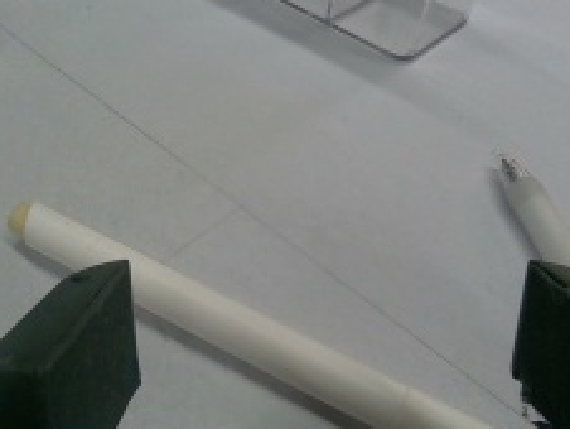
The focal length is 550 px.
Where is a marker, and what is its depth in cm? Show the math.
Pixel: (266, 341)
Edge pixels: (252, 365), (275, 322)
Span in pixels = sqrt((275 - 252)^2 + (365 - 322)^2) = 49 px
Actual span: about 1.2 cm
Distance = focal length * actual span / span in pixels = 550 * 1.2 / 49 = 13.5 cm
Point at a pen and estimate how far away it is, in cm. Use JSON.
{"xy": [540, 215], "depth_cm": 17.3}
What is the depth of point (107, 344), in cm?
8.3
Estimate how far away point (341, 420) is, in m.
0.137
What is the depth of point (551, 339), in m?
0.088
